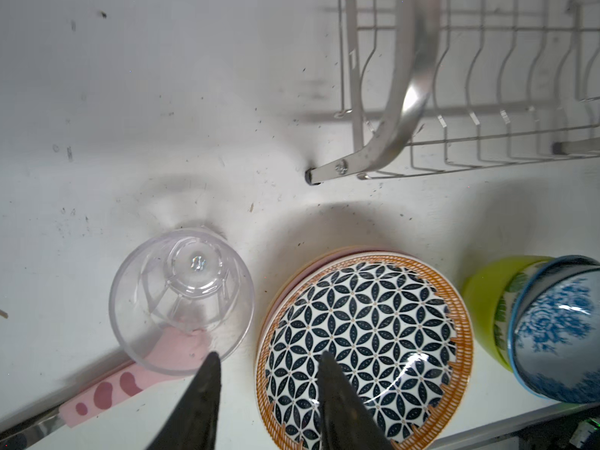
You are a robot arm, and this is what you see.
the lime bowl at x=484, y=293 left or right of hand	Right
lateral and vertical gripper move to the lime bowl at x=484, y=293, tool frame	Right: 8.6 in, then down: 3.5 in
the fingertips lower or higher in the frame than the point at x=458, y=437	Higher
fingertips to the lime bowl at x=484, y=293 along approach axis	5.1 in
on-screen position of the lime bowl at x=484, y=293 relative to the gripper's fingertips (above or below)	Above
